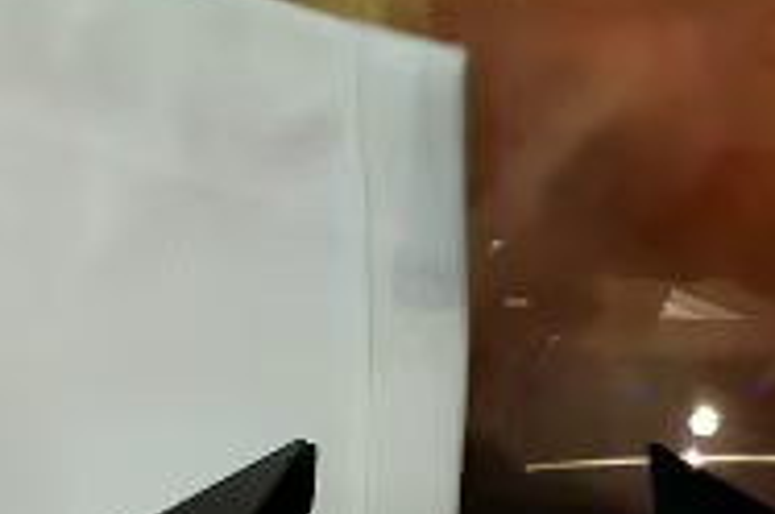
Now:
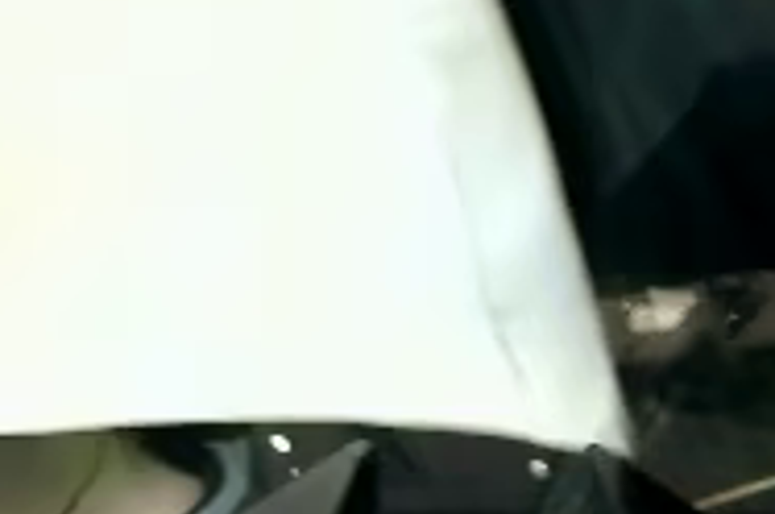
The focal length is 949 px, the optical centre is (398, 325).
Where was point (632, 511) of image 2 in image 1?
on the gripper
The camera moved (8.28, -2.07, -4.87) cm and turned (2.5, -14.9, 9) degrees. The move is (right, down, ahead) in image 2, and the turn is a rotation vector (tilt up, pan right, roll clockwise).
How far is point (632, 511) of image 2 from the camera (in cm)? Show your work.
In image 1: it moves with the camera, so can't triangulate
Estimated depth ≈ 13.4 cm
